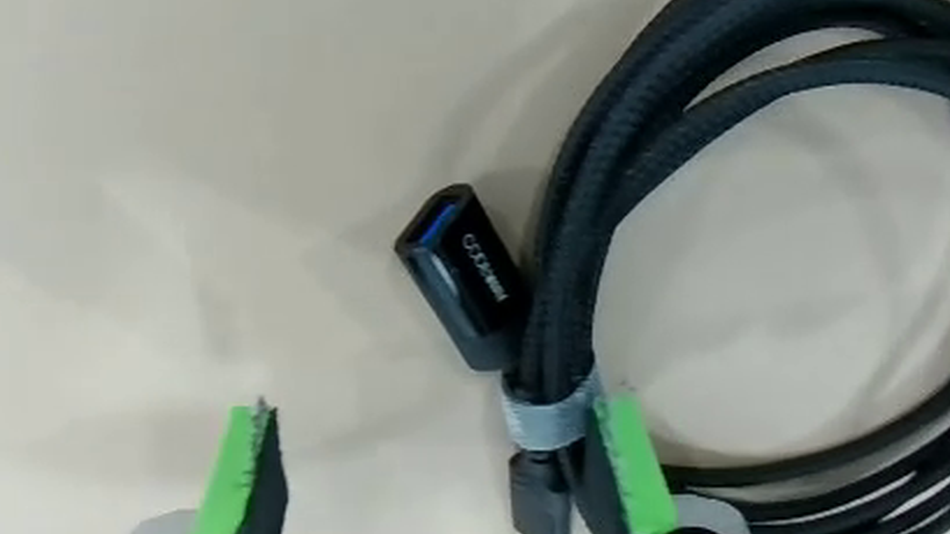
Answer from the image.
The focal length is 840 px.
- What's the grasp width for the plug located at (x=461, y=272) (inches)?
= 0.6
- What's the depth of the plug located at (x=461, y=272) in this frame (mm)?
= 140
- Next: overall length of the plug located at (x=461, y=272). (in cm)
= 3.1
